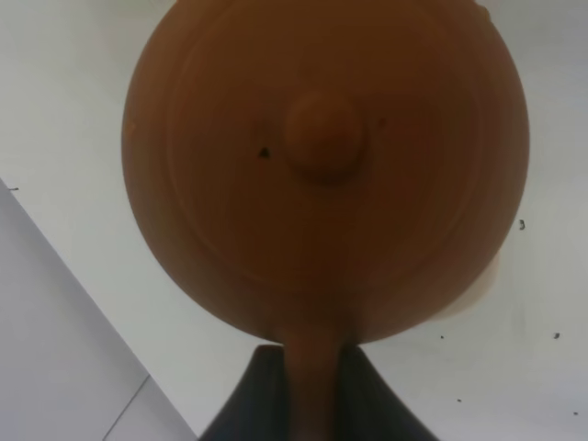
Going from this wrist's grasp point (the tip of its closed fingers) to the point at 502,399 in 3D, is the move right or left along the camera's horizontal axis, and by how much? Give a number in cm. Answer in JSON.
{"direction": "right", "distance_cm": 11.3}

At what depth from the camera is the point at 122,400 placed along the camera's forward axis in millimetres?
465

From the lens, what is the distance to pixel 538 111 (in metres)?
0.22

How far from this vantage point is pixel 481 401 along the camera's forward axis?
0.33 meters

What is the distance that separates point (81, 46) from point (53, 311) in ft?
0.71

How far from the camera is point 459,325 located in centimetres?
29.5

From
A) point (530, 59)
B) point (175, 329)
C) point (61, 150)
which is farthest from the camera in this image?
point (175, 329)

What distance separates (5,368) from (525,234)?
0.35 metres

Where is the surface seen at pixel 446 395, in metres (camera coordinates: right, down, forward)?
(0.088, 0.103, 0.337)

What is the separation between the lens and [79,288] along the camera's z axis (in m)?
0.41

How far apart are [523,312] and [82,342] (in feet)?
1.05

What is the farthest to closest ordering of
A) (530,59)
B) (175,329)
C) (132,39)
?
(175,329), (132,39), (530,59)

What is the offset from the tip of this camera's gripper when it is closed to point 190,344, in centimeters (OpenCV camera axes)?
(-8.2, 5.7, 28.3)

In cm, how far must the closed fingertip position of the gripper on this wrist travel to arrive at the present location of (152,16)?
19.8

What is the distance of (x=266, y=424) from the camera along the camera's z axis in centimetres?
8.8

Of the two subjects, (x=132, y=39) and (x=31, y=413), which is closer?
(x=132, y=39)

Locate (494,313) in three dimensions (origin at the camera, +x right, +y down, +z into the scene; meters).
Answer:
(0.098, 0.045, 0.281)

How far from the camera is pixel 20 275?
1.321ft

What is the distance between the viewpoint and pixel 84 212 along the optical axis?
1.163 feet

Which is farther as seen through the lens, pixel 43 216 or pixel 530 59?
pixel 43 216

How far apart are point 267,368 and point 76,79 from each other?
238mm

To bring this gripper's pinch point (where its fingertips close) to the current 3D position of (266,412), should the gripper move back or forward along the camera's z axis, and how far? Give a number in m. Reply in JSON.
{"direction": "back", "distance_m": 0.033}

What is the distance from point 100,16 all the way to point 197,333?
0.711 feet

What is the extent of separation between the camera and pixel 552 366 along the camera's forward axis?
290 millimetres

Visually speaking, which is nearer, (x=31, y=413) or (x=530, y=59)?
(x=530, y=59)

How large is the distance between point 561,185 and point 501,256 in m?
0.04

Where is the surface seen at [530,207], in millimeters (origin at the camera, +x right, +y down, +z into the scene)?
(100, -7, 241)
